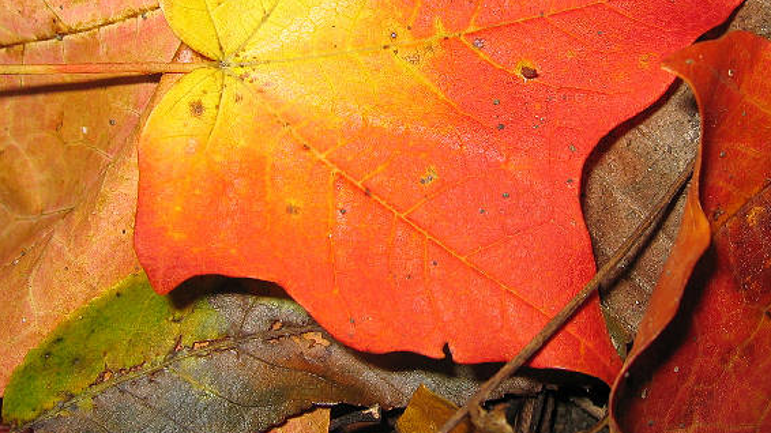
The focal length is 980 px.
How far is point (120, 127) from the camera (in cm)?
15.2
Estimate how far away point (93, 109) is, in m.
0.154
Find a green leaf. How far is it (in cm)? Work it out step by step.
Pixel: (192, 376)
Opposite edges: (4, 392), (470, 376)
Size in the image = √((470 - 4)² + (392 - 376)²) = 466 px
Physical size ≈ 7.0 cm
Distance = focal length · physical size / size in the image = 980 · 7.0 / 466 = 14.7 cm
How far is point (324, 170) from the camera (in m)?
0.128
